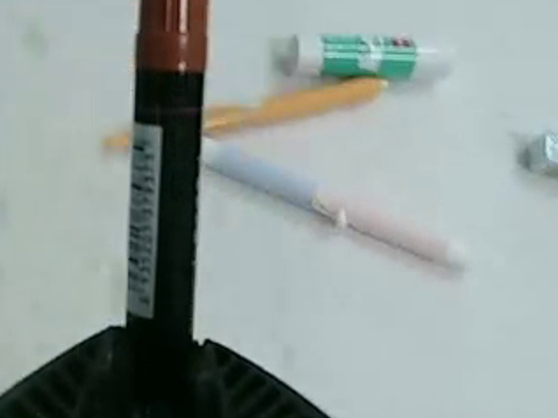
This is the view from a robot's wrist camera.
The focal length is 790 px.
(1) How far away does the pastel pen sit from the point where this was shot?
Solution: 36.4 centimeters
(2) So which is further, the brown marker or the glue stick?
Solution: the glue stick
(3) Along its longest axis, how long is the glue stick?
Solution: 8.7 centimeters
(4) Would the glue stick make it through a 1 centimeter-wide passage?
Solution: no
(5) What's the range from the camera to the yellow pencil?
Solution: 37.7 centimeters
